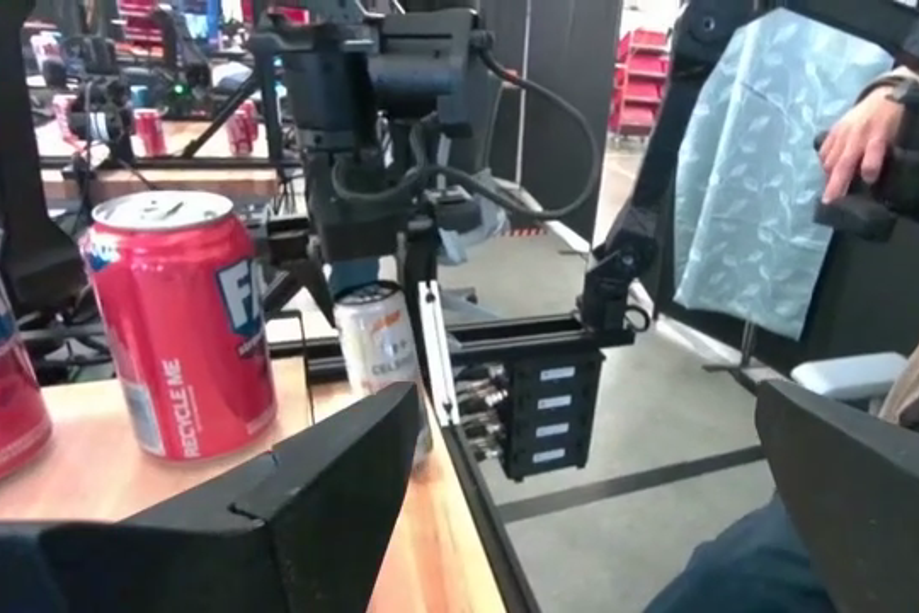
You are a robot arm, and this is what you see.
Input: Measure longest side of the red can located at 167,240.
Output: Approximately 0.127 m.
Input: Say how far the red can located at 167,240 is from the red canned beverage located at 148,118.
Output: About 1.624 m.
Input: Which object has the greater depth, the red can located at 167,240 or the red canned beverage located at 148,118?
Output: The farther one is the red canned beverage.
